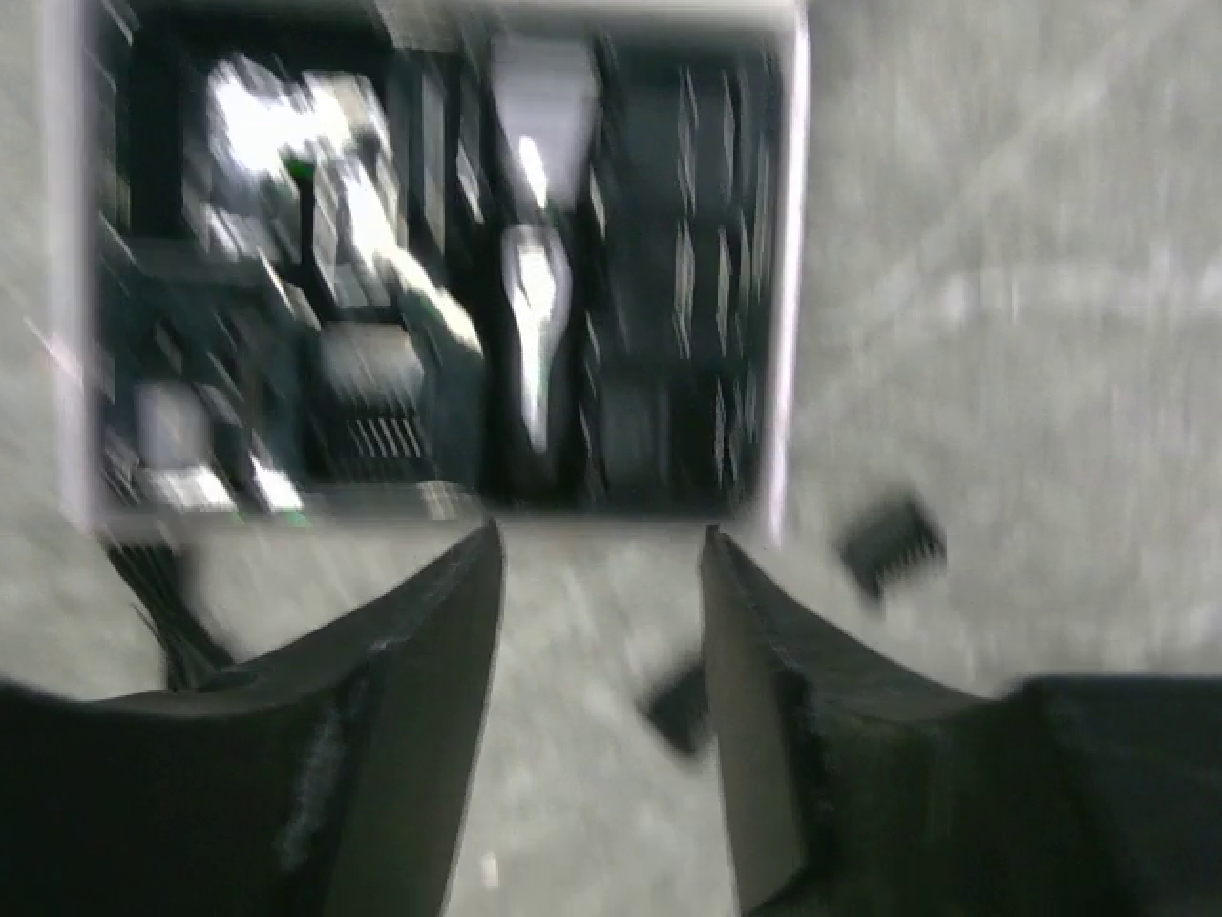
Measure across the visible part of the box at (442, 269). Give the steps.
True size ~ 27.4 cm
Edges: (54, 269), (799, 269)
Size in the image = 799 - 54 = 745 px
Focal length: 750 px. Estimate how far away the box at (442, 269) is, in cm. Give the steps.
Depth = focal length * true size / size in the image = 750 * 27.4 / 745 = 27.6 cm
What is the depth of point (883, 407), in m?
0.37
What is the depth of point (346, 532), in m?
0.34
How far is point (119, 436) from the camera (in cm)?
28.1
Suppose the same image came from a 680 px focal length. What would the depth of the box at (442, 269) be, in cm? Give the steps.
Depth = focal length * true size / size in the image = 680 * 27.4 / 745 = 25.0 cm
